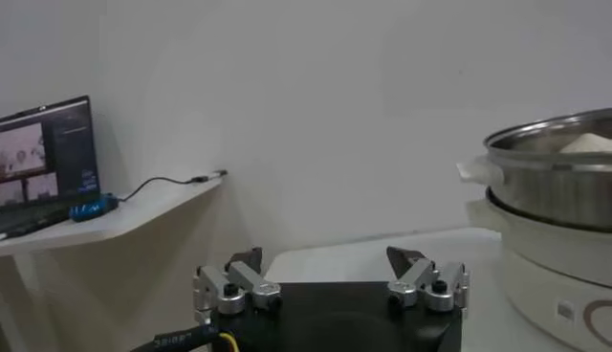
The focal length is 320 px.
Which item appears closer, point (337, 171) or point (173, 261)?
point (337, 171)

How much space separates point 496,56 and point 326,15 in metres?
0.345

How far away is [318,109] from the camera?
688mm

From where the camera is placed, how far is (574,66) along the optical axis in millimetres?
579

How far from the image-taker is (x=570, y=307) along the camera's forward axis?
31.4 cm

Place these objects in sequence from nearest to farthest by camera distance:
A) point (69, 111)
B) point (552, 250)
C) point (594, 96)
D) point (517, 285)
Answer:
point (552, 250)
point (517, 285)
point (594, 96)
point (69, 111)

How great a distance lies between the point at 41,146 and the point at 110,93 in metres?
0.214

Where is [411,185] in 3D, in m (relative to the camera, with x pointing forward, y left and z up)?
(0.683, -0.223, -0.013)

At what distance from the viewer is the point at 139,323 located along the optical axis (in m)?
0.900

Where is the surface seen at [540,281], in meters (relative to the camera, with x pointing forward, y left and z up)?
(0.341, -0.254, -0.112)

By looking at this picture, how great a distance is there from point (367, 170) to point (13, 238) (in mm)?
646

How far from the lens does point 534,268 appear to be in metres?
0.346

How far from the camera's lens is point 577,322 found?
0.311m

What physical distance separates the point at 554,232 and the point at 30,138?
1.064 meters

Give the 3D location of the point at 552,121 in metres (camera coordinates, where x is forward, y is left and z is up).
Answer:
(0.463, -0.362, 0.085)

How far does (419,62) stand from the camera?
63.0 cm

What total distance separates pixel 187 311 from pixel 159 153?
436 mm

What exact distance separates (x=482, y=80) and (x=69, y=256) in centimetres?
115.6

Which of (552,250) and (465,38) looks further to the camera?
(465,38)

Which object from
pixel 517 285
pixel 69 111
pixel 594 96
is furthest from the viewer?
pixel 69 111

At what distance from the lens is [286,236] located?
763mm

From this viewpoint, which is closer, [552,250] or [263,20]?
[552,250]

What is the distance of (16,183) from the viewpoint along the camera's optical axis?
0.783 meters
